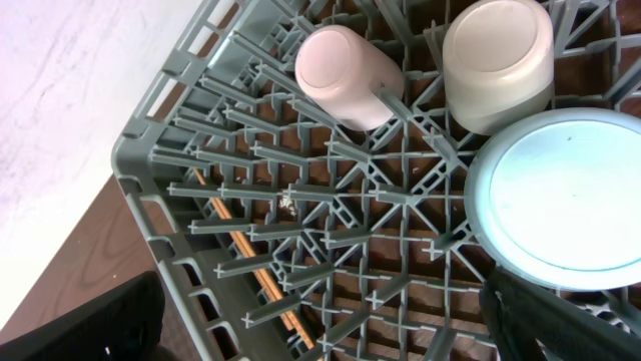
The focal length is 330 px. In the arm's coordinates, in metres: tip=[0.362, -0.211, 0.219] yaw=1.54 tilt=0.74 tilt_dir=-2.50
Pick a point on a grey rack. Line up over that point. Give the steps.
Grey rack: pixel (245, 123)
Where the gripper would land: (436, 249)
Error right in the image ≈ -0.193 m
Error up in the image ≈ 0.128 m
Image right, in the arm's axes = (cos(yaw), sin(yaw)) = (cos(1.54), sin(1.54)) = (0.031, 1.000)
Image up, in the arm's axes = (-sin(yaw), cos(yaw)) = (-1.000, 0.031)
Move = error right × image right + error up × image up = -0.193 × (0.031, 1.000) + 0.128 × (-1.000, 0.031) = (-0.134, -0.189) m
Goal = tip + move = (0.362, -0.211) + (-0.134, -0.189) = (0.228, -0.400) m
Length of the move = √((-0.134)² + (-0.189)²) = 0.232 m
Lined up before moving (within 0.02 m)? 0.232 ≥ 0.02, so no
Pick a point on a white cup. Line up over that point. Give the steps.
White cup: pixel (344, 68)
Where the gripper would land: (436, 249)
Error right in the image ≈ -0.046 m
Error up in the image ≈ 0.132 m
Image right, in the arm's axes = (cos(yaw), sin(yaw)) = (cos(1.54), sin(1.54)) = (0.031, 1.000)
Image up, in the arm's axes = (-sin(yaw), cos(yaw)) = (-1.000, 0.031)
Move = error right × image right + error up × image up = -0.046 × (0.031, 1.000) + 0.132 × (-1.000, 0.031) = (-0.133, -0.042) m
Goal = tip + move = (0.362, -0.211) + (-0.133, -0.042) = (0.229, -0.253) m
Length of the move = √((-0.133)² + (-0.042)²) = 0.139 m
Lined up before moving (within 0.02 m)? 0.139 ≥ 0.02, so no
